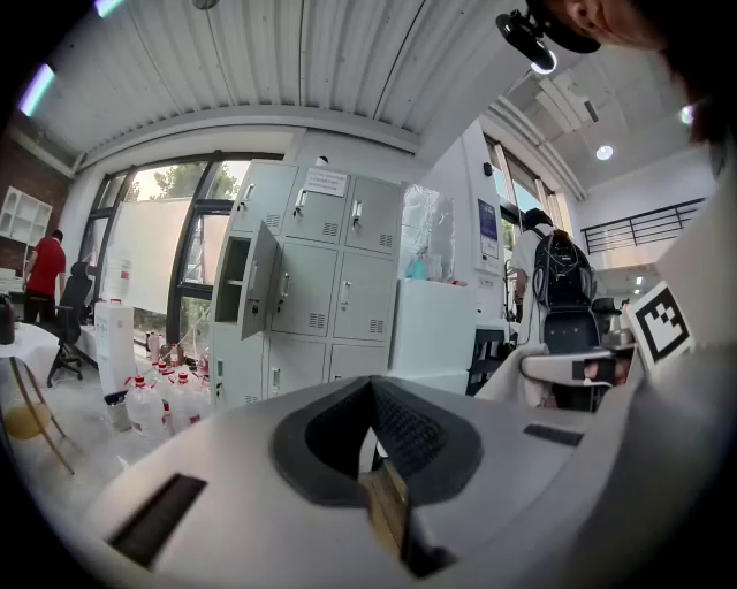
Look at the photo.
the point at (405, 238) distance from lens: 102.6 cm
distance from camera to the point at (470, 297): 97.4 cm
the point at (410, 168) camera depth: 155.8 cm
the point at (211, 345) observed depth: 62.8 cm
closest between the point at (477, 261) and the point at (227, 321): The point at (227, 321)
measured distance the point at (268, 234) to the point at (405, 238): 75.5 cm
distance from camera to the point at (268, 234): 60.9 cm
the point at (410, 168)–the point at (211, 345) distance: 216.0 cm
